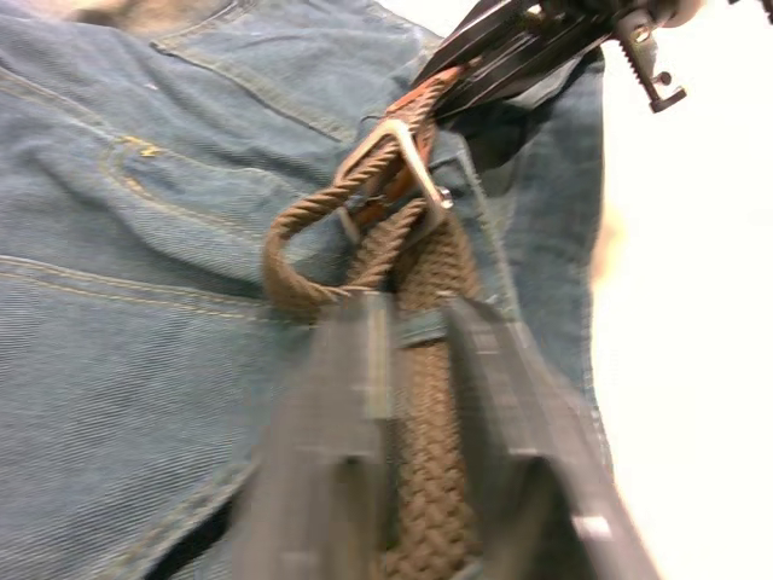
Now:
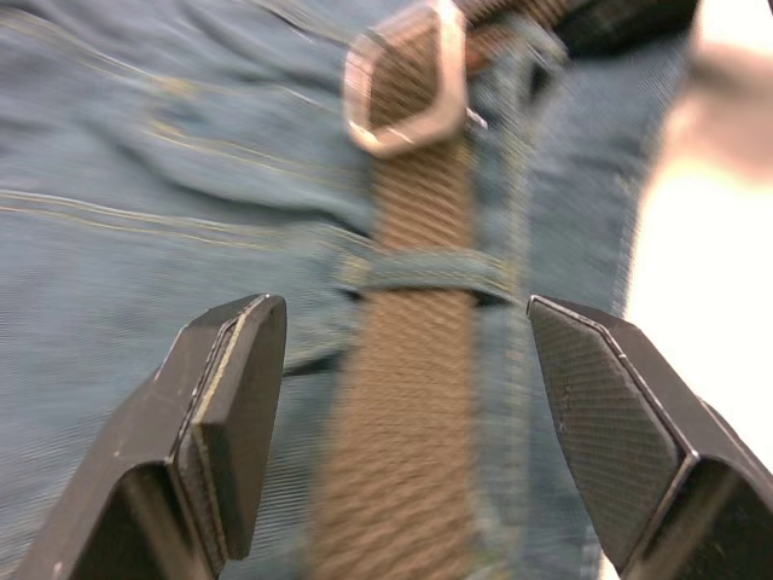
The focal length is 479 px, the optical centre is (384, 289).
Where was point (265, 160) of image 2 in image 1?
[247, 233]
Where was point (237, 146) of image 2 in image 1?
[217, 218]
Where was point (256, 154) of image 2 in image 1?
[238, 226]
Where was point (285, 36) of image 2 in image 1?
[254, 113]
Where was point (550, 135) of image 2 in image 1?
[514, 225]
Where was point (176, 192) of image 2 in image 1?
[153, 262]
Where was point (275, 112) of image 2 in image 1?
[254, 186]
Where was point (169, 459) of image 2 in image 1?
on the gripper
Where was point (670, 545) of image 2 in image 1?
on the gripper
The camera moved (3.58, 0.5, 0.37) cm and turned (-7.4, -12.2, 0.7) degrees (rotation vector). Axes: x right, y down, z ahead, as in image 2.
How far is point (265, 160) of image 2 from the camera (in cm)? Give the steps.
Match in image 1: (247, 233)
Lens distortion: small
Corrected for the turn = (247, 233) rotated by (7.4, 12.2, -0.7) degrees = (350, 173)
Parallax in x = 350 − 265 = 85 px
Pixels from centre = 350 − 384 = -34 px
Depth = (focal length × move right − pixels from centre × move ahead) ÷ parallax = (479 × 3.58 − (-34) × 0.37) ÷ 85 = (1714.82 − (-12.58)) ÷ 85 = 1727.4 ÷ 85 = 20.3 cm
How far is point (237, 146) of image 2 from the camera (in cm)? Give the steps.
Match in image 1: (217, 218)
Lens distortion: small
Corrected for the turn = (217, 218) rotated by (7.4, 12.2, -0.7) degrees = (321, 160)
Parallax in x = 321 − 237 = 84 px
Pixels from centre = 321 − 384 = -63 px
Depth = (focal length × move right − pixels from centre × move ahead) ÷ parallax = (479 × 3.58 − (-63) × 0.37) ÷ 84 = (1714.82 − (-23.31)) ÷ 84 = 1738.13 ÷ 84 = 20.7 cm
